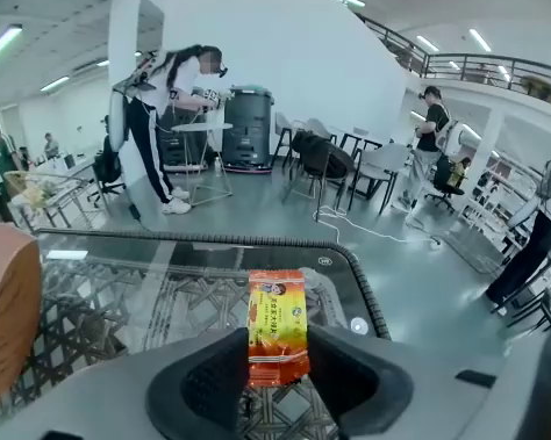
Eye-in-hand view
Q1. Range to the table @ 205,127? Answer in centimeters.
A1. 128

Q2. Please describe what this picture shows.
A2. The picture shows a gripper's dark fingers around a small red and yellow packet above a glass-topped woven table, with people, chairs and small tables in a bright indoor space behind it.

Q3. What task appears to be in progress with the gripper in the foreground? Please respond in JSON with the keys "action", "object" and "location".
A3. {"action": "grasping or holding", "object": "small packaged item", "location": "at a glass-topped table"}

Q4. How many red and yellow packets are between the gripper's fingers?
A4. There is one red and yellow packet between the gripper's fingers.

